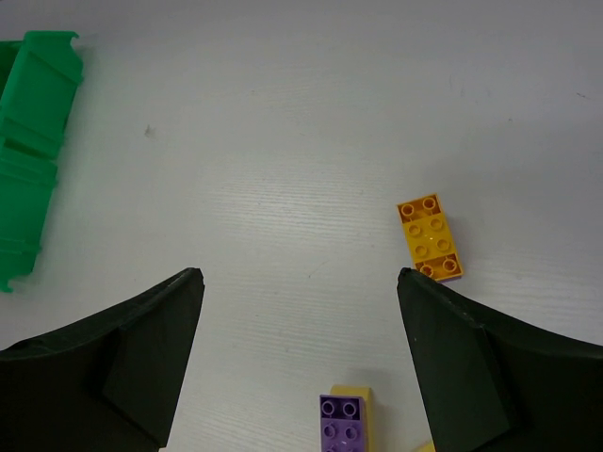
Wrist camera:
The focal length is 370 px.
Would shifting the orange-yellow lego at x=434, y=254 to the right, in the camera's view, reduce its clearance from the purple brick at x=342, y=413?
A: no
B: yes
A
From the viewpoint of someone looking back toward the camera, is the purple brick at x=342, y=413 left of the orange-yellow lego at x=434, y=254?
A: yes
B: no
B
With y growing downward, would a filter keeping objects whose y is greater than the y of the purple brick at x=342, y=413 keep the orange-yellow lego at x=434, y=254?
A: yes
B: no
B
